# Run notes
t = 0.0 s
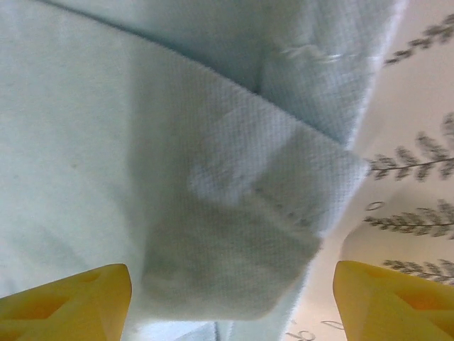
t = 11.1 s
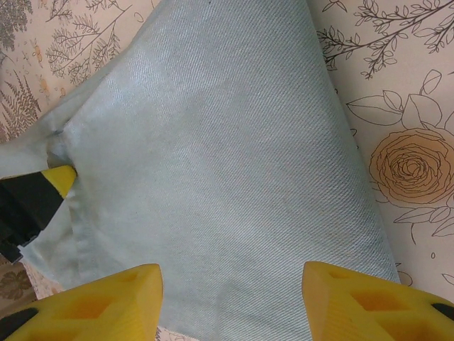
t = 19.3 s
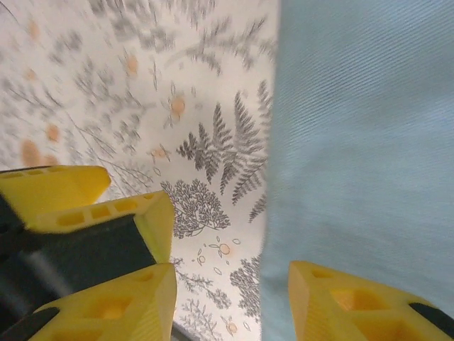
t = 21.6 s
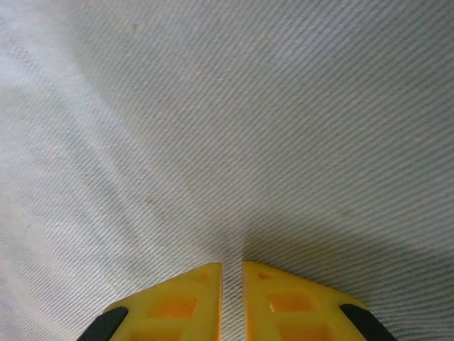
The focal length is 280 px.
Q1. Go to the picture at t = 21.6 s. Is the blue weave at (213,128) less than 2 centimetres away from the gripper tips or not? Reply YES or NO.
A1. NO

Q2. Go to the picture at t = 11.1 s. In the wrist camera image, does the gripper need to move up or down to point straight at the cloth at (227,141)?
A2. Up from the camera's view.

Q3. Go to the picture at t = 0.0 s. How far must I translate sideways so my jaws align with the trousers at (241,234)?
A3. For the trousers at (241,234): 0.3 centimetres to the right.

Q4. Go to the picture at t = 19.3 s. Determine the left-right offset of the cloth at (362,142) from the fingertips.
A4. Probably 8.1 centimetres to the right.

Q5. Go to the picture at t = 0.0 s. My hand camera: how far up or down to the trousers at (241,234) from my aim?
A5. Move 1.6 centimetres up.

